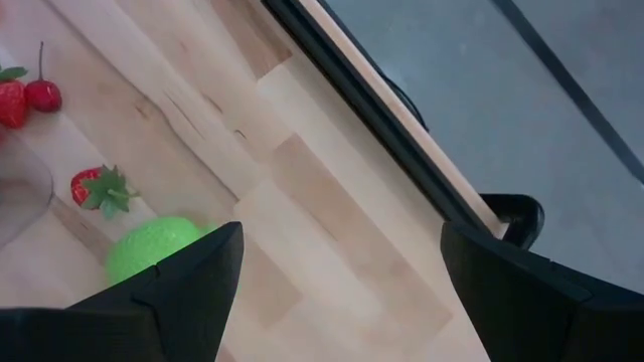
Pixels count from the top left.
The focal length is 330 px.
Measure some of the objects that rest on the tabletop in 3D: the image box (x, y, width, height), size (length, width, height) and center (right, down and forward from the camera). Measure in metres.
1. red strawberry: [70, 166, 68, 53]; [0.035, 0.031, 0.032]; [-0.161, 0.008, 0.241] m
2. red strawberry: [25, 42, 37, 71]; [0.048, 0.019, 0.016]; [-0.208, -0.076, 0.245] m

